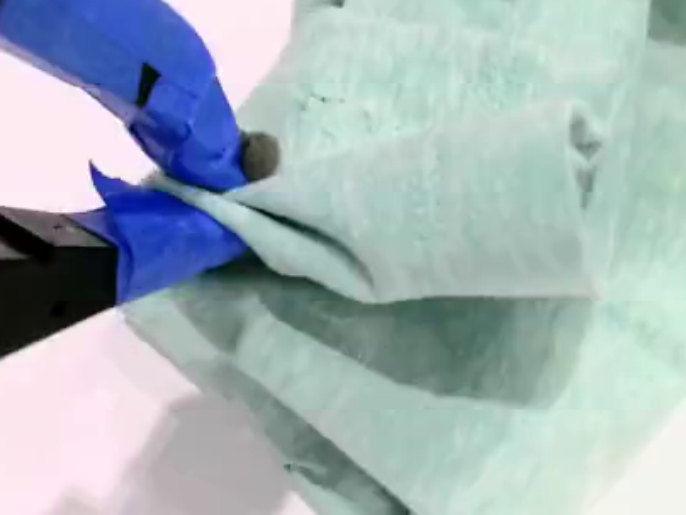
I wonder if point column 651, row 510 is further away from the camera than point column 70, row 417.

nope

From where this photo was taken, how far away is point column 150, row 384?

Point column 150, row 384 has a depth from the camera of 21.4 centimeters.

Which one is more in the foreground, point column 63, row 101 or point column 84, row 468?

Of point column 63, row 101 and point column 84, row 468, the lower depth value goes to point column 84, row 468.

